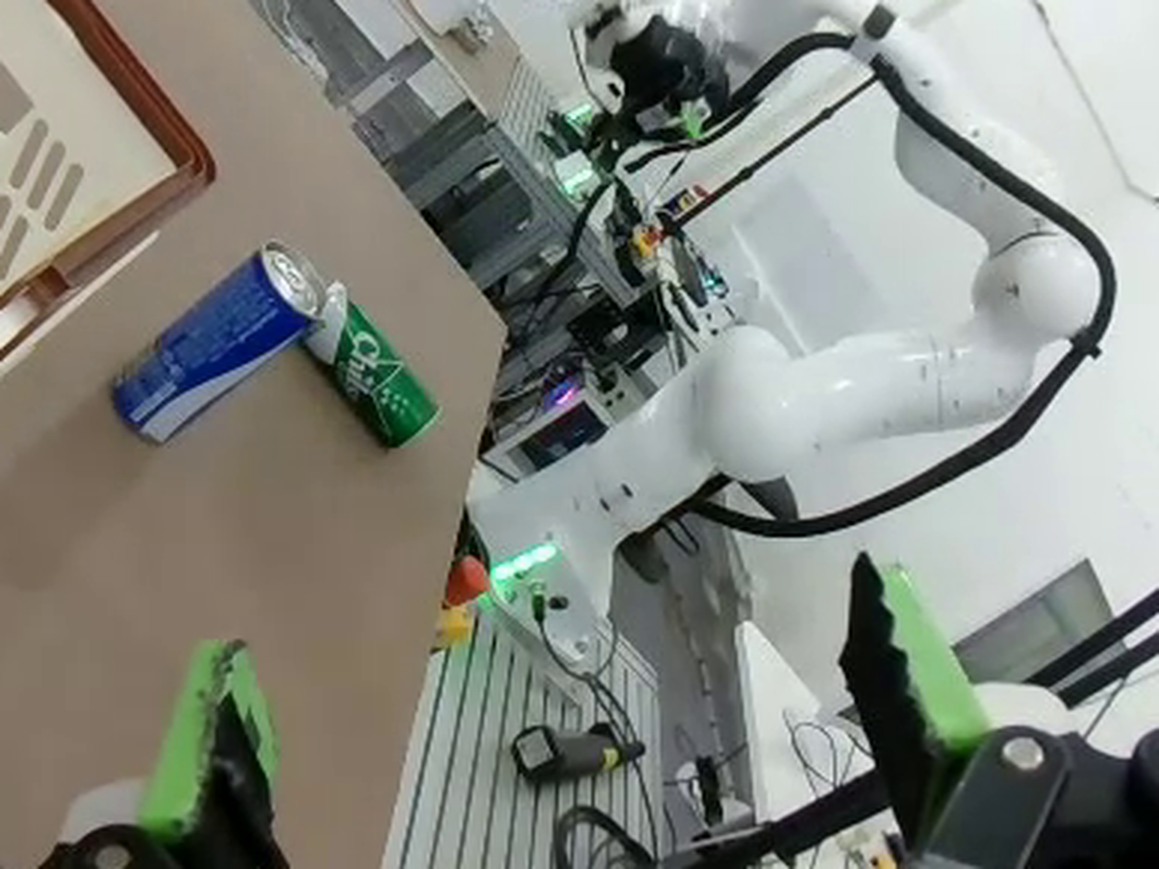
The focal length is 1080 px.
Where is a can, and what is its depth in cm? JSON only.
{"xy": [267, 303], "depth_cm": 56.1}
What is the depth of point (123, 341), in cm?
63.3
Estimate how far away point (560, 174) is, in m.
2.803
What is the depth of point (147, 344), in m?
0.655
